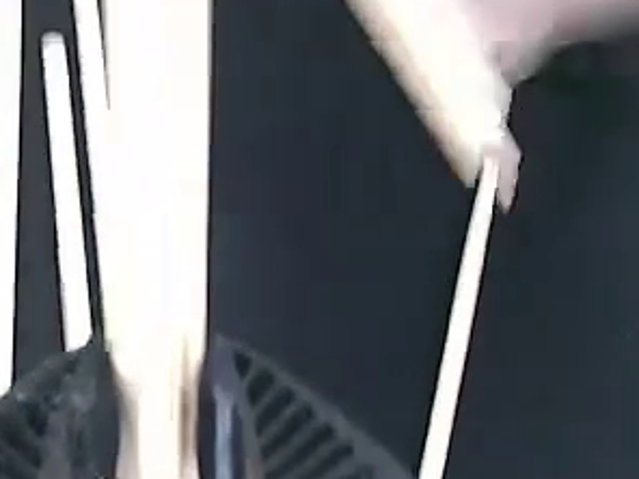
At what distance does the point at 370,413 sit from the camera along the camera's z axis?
0.827 feet

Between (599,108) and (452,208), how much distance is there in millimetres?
55

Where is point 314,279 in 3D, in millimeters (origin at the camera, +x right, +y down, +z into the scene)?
(-1, 10, 247)

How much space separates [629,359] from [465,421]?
54 mm

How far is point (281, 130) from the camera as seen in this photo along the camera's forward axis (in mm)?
246

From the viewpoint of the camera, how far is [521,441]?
10.48 inches

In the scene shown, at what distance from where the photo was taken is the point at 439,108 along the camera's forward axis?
26.2 cm

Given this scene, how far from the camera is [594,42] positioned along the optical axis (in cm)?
28.0

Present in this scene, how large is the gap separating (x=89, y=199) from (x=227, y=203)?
0.034 metres

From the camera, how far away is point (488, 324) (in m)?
0.265

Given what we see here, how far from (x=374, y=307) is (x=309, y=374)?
2.4 centimetres

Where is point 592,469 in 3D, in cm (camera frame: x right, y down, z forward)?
(7.5, 6.4, 27.4)

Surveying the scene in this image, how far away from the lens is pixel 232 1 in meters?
0.242

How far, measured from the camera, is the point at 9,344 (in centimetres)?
22.1

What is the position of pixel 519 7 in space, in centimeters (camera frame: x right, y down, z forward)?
(5.4, -6.3, 26.9)

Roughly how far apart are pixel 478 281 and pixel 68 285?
0.109 metres

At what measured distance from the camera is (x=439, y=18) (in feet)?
0.862

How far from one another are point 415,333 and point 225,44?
0.293 feet
